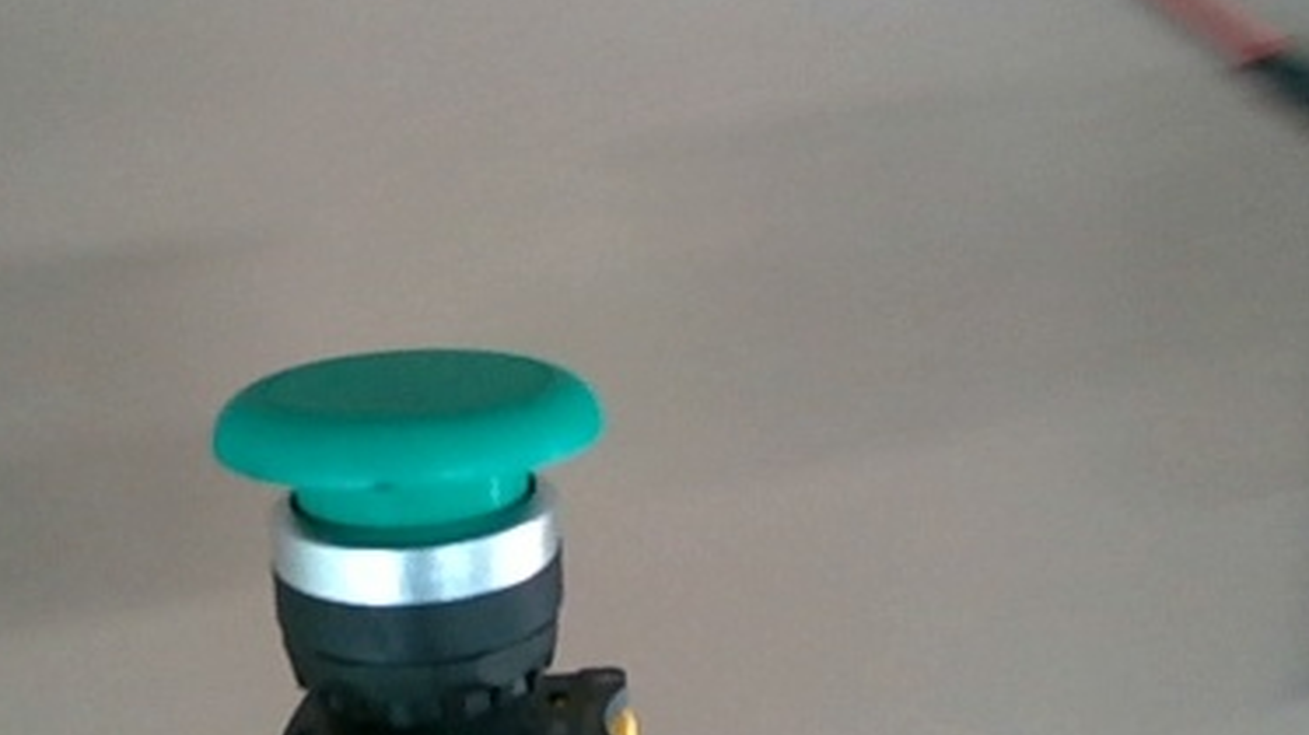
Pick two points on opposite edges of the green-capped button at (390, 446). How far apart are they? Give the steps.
True size ≈ 3.6 cm
Endpoints: (215, 446), (586, 446)
Size in the image = 586 - 215 = 371 px
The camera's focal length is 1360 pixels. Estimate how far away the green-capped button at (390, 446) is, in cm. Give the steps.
Distance from the camera = focal length × true size / size in the image = 1360 × 3.6 / 371 = 13.2 cm
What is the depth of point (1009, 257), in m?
0.305
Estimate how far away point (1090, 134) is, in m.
0.297
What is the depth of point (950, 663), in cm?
34.7
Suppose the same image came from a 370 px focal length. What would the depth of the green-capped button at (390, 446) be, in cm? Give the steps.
Distance from the camera = focal length × true size / size in the image = 370 × 3.6 / 371 = 3.6 cm
